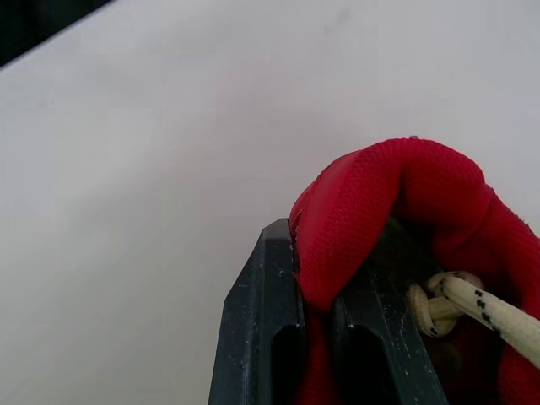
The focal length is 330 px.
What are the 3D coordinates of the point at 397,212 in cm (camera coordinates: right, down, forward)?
(2.7, 0.2, 7.1)

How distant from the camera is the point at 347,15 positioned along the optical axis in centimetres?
16.3

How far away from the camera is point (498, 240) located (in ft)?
0.225

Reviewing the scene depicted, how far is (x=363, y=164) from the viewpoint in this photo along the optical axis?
0.062m

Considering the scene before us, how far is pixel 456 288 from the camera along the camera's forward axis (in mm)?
66

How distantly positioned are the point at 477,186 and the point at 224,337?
57 mm

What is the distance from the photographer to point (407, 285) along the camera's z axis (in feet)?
0.250

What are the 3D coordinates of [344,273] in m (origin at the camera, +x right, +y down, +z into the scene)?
(0.014, 0.013, 0.061)

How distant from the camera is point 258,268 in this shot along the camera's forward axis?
0.071 m

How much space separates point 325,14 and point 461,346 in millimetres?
155

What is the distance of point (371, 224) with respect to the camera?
0.200ft

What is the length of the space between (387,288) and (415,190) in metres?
0.020

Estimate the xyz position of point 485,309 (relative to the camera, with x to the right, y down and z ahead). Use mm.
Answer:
(40, 20, 61)

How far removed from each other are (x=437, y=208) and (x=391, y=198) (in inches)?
0.48

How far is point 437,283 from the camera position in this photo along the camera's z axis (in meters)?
0.072

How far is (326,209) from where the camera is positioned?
0.062 meters

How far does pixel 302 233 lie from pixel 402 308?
0.077 feet

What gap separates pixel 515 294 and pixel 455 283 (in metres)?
0.011
